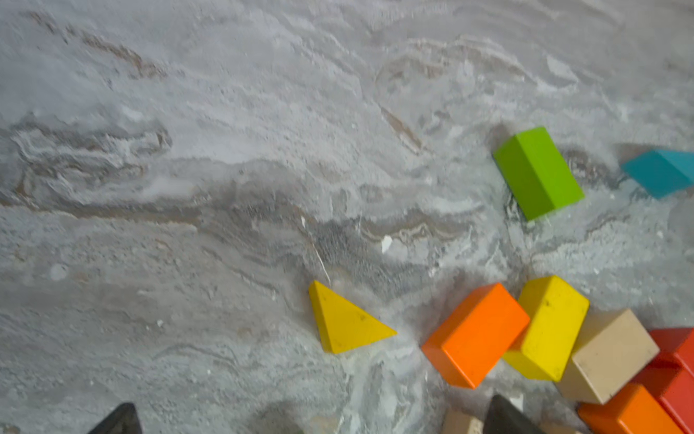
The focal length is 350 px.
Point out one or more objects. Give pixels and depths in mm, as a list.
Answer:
- yellow wedge (342,322): 202 mm

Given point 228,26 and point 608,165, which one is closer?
point 228,26

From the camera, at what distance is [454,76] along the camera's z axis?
0.320 meters

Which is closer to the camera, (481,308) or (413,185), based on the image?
(481,308)

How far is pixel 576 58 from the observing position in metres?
0.363

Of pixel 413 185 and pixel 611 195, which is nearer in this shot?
pixel 413 185

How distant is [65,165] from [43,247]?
5.3 centimetres

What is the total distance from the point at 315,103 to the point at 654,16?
39.4 cm

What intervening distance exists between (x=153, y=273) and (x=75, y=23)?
200 millimetres

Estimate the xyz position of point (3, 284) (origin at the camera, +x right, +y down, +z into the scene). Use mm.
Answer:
(-205, 38, 188)

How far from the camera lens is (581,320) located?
24.1 centimetres

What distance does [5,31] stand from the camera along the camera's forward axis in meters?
0.236

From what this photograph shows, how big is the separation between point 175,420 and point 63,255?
0.117 meters

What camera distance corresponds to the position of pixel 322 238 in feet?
0.801

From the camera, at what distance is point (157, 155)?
234 millimetres

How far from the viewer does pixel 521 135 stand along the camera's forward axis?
27.7 centimetres

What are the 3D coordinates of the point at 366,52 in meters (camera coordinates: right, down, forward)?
(0.015, -0.134, 0.306)

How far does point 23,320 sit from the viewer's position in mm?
186
